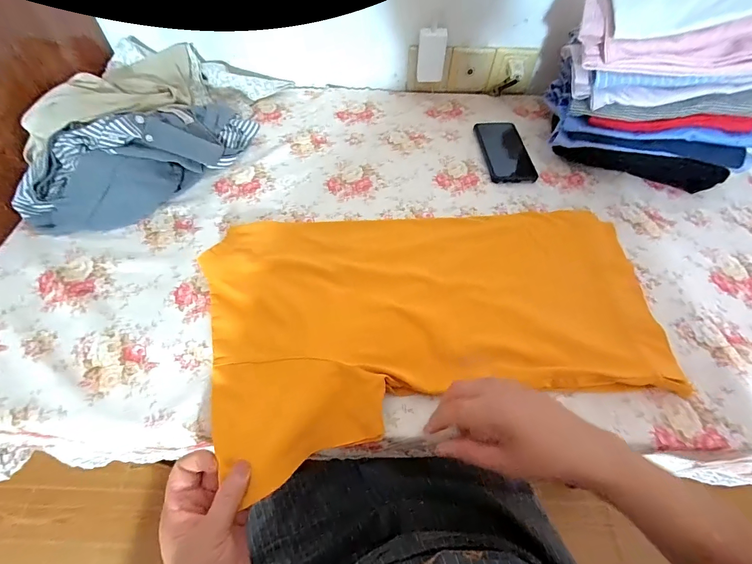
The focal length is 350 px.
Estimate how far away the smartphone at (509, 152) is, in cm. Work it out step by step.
Opposite edges: (494, 122), (516, 182)
Actual size parallel to the image plane ~ 11.4 cm
Size in pixels = sqrt((516 - 494)**2 + (182 - 122)**2) = 64 px
Distance from the camera = focal length * actual size / size in pixels = 350 * 11.4 / 64 = 62.3 cm
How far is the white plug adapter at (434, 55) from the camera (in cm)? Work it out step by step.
Opposite edges: (434, 27), (429, 82)
Actual size parallel to the image plane ~ 10.6 cm
Size in pixels = sqrt((434 - 429)**2 + (82 - 27)**2) = 55 px
Distance from the camera = focal length * actual size / size in pixels = 350 * 10.6 / 55 = 67.5 cm
